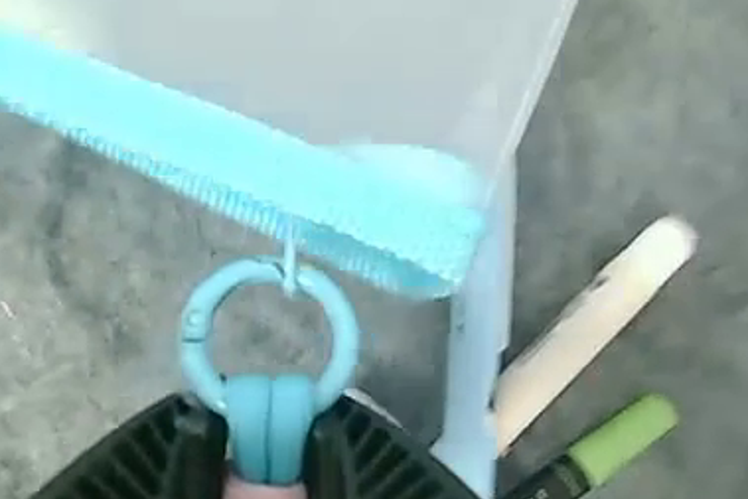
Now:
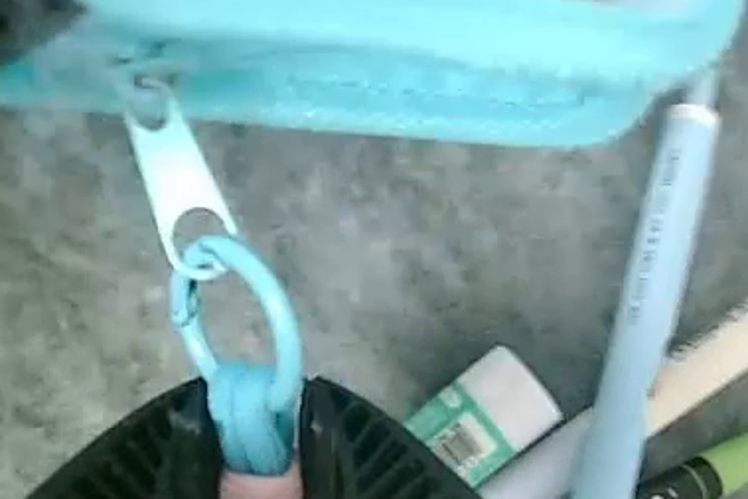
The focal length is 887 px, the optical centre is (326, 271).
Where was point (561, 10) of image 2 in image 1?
moved
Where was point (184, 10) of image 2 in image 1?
moved
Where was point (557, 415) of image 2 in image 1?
hidden
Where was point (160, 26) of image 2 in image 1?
moved
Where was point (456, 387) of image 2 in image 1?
hidden
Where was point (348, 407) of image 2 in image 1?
on the gripper
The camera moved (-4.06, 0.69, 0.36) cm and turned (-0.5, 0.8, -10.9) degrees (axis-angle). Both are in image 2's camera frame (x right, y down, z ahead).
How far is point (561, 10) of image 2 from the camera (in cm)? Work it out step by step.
Match in image 1: it moved, so can't triangulate
Estimated depth ≈ 14.9 cm
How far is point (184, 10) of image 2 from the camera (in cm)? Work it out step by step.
Match in image 1: it moved, so can't triangulate
Estimated depth ≈ 13.1 cm
